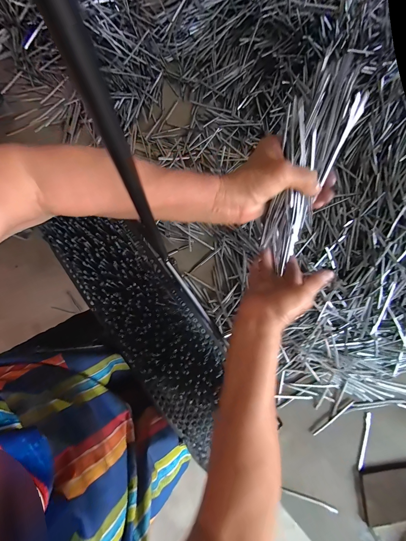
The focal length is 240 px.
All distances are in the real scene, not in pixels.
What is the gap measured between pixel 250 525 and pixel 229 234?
1.430 ft

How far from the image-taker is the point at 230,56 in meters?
0.598

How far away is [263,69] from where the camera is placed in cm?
56.1

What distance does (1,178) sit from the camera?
0.736 ft

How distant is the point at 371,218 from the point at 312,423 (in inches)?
16.70

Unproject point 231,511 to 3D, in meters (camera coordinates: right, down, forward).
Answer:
(0.026, 0.219, 0.220)

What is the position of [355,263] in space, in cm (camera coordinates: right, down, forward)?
(30.8, -1.3, 48.9)

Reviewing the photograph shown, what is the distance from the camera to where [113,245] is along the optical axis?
399 mm

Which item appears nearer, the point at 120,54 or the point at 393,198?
the point at 393,198

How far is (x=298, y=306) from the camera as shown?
300mm

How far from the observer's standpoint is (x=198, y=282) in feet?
1.700

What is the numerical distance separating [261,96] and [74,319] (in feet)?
2.193

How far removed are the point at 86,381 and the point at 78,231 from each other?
270 mm

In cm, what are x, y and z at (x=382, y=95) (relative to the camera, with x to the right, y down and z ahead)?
(35.8, -34.9, 48.5)

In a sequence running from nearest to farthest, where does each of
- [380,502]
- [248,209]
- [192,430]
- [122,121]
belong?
[248,209] → [192,430] → [380,502] → [122,121]

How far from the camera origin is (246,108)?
585 mm

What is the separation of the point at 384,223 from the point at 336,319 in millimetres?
212

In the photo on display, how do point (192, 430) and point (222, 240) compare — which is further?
point (222, 240)

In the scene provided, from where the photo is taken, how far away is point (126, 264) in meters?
0.395

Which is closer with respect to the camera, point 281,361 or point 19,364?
point 19,364

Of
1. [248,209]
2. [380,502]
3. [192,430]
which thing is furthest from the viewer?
[380,502]

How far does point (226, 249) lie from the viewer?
52.6 cm

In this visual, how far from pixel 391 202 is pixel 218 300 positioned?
0.390 m
